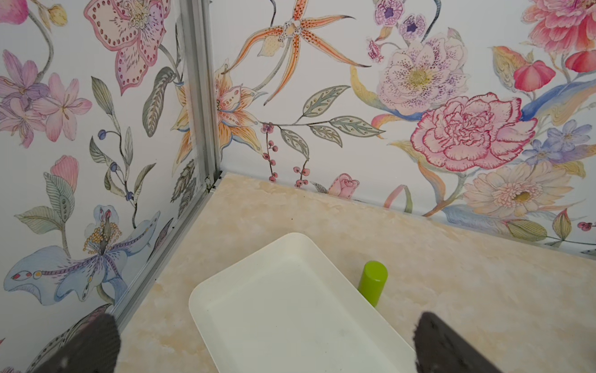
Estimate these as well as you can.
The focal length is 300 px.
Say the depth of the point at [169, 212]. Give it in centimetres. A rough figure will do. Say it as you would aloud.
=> fifty-four centimetres
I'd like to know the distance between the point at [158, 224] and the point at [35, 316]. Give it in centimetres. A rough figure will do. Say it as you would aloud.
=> twenty-two centimetres
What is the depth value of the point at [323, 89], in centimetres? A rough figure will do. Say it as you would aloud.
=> fifty centimetres
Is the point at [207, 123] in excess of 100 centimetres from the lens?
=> no
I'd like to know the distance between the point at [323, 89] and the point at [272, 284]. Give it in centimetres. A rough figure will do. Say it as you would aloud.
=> thirty centimetres
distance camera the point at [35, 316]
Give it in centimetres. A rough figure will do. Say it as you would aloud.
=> thirty-one centimetres
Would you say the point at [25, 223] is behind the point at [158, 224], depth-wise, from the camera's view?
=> no
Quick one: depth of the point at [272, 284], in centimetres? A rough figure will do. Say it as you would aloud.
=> forty-four centimetres
